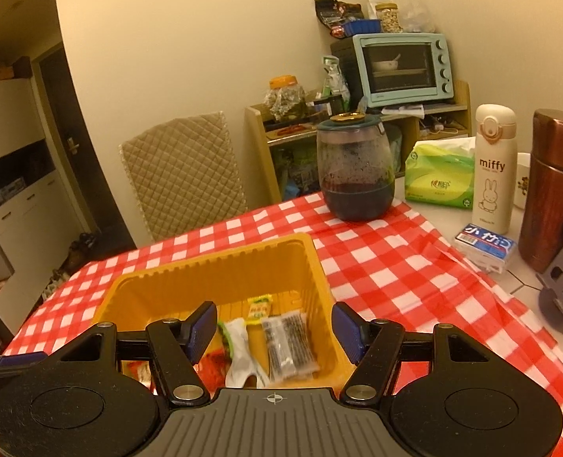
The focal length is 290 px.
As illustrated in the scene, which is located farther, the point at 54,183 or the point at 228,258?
the point at 54,183

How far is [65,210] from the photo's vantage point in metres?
2.400

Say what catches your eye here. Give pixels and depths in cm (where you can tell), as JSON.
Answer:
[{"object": "dark lidded glass jar", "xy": [354, 169]}, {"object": "green tissue pack", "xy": [441, 177], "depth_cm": 44.9}, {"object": "small blue box", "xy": [484, 244], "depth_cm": 30.7}, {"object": "brown flask", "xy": [559, 189]}, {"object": "orange plastic tray", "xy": [149, 284], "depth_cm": 36.0}]

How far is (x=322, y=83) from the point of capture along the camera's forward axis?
1218mm

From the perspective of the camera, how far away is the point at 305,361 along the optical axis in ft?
0.809

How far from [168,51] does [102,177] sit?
7.014 feet

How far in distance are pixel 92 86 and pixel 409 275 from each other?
1421 mm

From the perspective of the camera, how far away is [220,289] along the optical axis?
36.3cm

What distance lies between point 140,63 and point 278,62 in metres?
0.615

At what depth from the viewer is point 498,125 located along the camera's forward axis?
28.0 cm

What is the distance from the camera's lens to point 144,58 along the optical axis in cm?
103.6

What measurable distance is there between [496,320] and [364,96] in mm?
975

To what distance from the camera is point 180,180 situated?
3.522 ft

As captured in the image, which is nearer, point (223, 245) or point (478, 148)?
point (478, 148)

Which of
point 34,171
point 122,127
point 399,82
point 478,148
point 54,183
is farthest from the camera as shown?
point 54,183

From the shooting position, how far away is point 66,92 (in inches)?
86.45

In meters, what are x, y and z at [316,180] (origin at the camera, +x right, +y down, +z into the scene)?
(0.162, -0.222, 1.344)

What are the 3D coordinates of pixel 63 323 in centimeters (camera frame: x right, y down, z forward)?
(-37.7, 16.2, 38.6)
